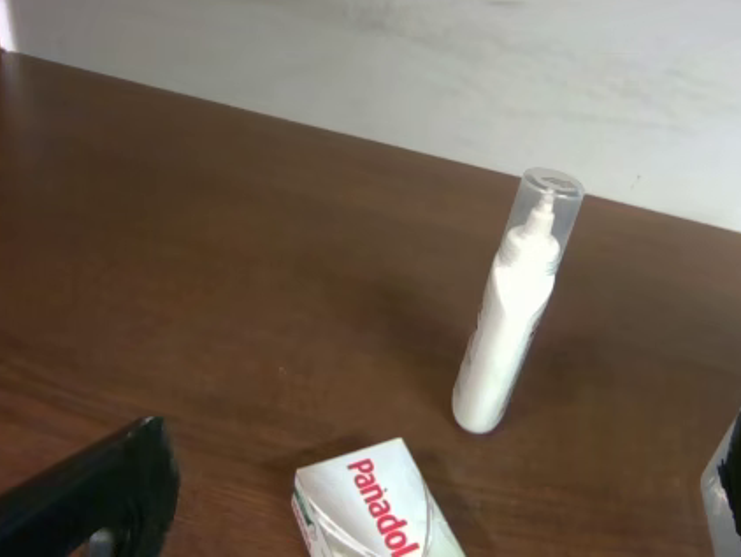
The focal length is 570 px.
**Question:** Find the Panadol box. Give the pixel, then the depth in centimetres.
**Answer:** column 376, row 505, 23.1 centimeters

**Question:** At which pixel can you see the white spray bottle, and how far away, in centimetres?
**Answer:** column 511, row 303, 26.5 centimeters

